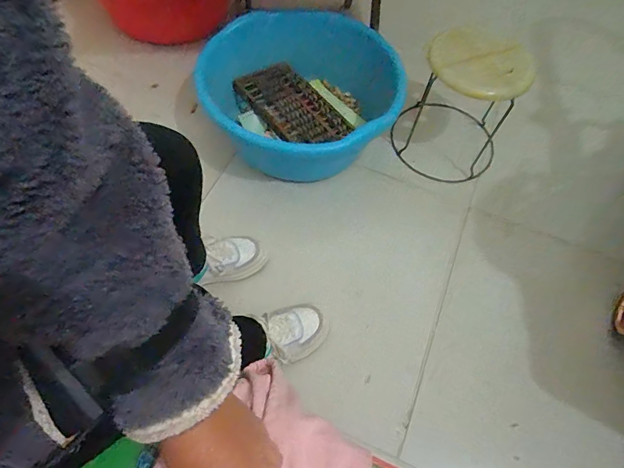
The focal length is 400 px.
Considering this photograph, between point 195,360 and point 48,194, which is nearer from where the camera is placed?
point 48,194

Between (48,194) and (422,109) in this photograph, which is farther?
(422,109)

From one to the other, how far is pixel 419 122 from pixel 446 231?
34.6cm

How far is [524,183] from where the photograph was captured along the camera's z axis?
1.064 meters

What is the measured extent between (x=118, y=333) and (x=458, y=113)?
1.081m

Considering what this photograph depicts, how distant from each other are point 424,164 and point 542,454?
2.380 ft

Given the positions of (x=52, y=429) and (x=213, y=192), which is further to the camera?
(x=213, y=192)

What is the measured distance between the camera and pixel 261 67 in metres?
1.128

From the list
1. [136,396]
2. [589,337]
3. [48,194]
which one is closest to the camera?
[48,194]

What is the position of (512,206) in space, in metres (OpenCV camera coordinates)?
(0.522, -0.072, 1.041)

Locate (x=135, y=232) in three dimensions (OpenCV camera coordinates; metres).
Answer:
(-0.108, -0.001, 0.244)

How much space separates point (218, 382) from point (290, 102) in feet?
2.901

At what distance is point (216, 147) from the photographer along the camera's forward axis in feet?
3.383

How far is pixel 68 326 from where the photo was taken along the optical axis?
0.764ft

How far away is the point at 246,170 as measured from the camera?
3.338ft

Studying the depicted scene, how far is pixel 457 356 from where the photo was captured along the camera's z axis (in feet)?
2.787

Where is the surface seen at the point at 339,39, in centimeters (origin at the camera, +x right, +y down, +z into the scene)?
(6.9, -49.2, 100.8)

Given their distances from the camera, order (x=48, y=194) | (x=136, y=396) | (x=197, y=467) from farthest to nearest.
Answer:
(x=197, y=467) → (x=136, y=396) → (x=48, y=194)

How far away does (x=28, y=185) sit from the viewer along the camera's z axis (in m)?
0.198

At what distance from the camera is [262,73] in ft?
3.653

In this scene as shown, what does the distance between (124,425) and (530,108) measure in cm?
122.4

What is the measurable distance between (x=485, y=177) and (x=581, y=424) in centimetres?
58.5

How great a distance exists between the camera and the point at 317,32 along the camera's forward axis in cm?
103.3
